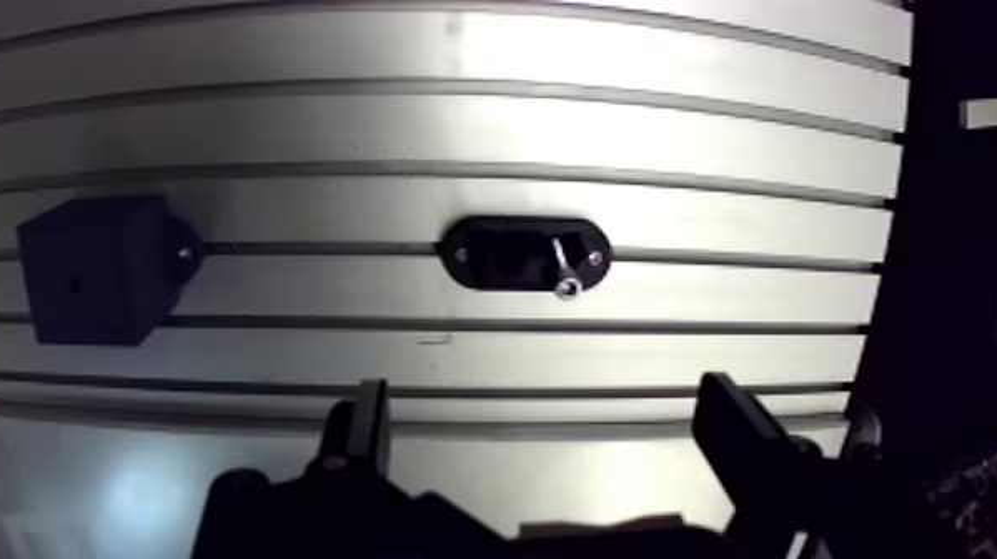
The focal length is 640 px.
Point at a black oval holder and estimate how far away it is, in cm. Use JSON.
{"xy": [505, 252], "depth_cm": 37.6}
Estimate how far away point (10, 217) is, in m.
0.377
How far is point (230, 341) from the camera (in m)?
0.414
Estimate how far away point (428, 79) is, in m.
0.355
